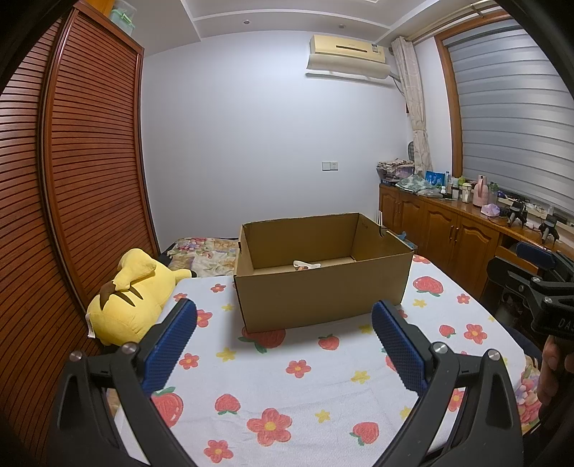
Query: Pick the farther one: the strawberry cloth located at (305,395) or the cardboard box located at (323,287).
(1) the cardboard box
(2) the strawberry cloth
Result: (1) the cardboard box
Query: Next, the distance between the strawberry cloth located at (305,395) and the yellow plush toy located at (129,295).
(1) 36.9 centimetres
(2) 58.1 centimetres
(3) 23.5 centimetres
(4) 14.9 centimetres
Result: (2) 58.1 centimetres
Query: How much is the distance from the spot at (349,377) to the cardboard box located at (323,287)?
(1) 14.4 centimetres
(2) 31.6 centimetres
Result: (1) 14.4 centimetres
